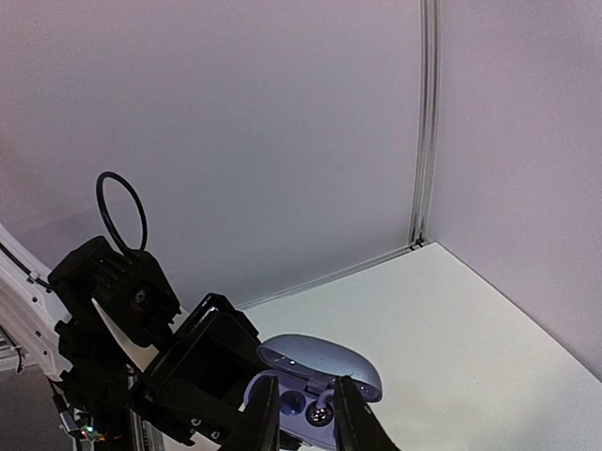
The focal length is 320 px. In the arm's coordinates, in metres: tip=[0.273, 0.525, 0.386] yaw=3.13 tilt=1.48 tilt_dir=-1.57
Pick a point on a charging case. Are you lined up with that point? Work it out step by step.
Charging case: at (306, 364)
Going straight down, the gripper lands at: (315, 442)
Error right in the image: about -0.002 m
Error up in the image: about 0.027 m
Image right, in the arm's axes = (cos(yaw), sin(yaw)) = (cos(3.13), sin(3.13)) = (-1.000, 0.012)
Image up, in the arm's axes = (-sin(yaw), cos(yaw)) = (-0.012, -1.000)
Move = error right * image right + error up * image up = -0.002 * (-1.000, 0.012) + 0.027 * (-0.012, -1.000) = (0.002, -0.027) m
Target = tip + move = (0.273, 0.525) + (0.002, -0.027) = (0.275, 0.498) m
Distance to move = sqrt(0.002^2 + (-0.027)^2) = 0.027 m
Lined up (within 0.02 m)? 0.027 >= 0.02, so no
